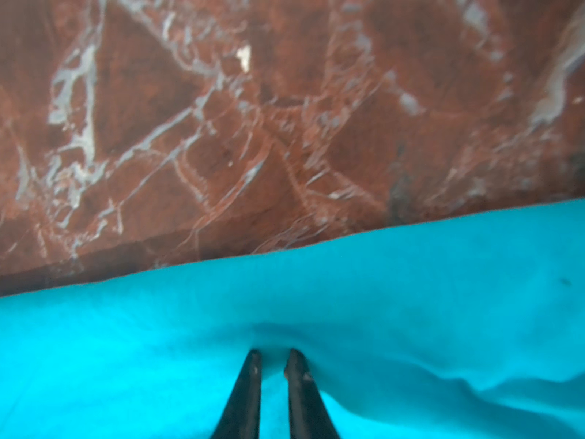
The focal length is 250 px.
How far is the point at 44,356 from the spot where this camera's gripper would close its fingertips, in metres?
0.097

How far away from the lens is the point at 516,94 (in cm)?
7.7

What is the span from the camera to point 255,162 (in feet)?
0.270

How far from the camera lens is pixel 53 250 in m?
0.091

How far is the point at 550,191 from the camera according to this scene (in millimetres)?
82

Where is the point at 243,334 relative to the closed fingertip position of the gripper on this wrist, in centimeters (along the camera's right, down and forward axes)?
(-0.9, -1.1, -0.4)

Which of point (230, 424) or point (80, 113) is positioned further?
point (80, 113)

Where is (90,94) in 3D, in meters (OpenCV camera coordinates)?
(-0.069, -0.040, 0.079)

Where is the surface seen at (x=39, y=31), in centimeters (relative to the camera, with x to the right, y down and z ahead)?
(-8.5, -5.9, 7.6)

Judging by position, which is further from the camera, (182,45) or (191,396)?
(191,396)

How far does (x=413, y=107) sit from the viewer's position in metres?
0.078

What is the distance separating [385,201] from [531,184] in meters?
0.043

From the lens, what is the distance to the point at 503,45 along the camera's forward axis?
74 millimetres

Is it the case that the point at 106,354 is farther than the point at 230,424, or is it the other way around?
the point at 106,354

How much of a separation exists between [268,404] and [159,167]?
93mm

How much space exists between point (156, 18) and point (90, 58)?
0.026 meters

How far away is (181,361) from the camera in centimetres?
9.3

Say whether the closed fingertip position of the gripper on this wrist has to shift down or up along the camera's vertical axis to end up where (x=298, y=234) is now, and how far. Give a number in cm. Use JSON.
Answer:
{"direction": "up", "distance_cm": 4.6}

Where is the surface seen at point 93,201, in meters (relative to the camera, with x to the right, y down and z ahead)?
(-0.075, -0.007, 0.087)

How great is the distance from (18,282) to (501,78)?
187 mm

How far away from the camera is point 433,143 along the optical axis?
80 mm

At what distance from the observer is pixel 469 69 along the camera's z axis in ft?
0.248

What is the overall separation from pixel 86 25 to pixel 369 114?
95mm

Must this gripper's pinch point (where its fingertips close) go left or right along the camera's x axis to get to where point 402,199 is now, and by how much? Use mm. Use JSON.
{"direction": "right", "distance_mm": 44}

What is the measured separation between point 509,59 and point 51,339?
184mm
